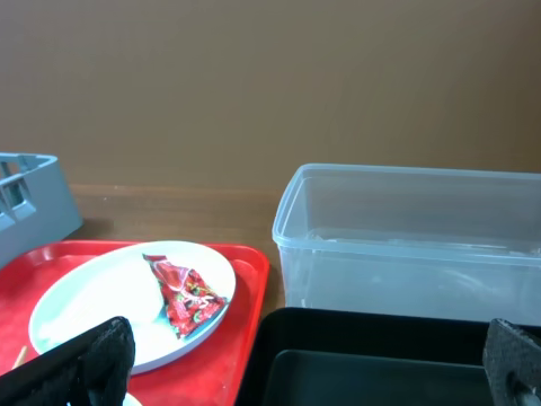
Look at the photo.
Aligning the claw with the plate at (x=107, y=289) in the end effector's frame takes 21 cm to the left and 17 cm down.
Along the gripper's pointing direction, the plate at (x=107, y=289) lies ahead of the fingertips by 24 cm.
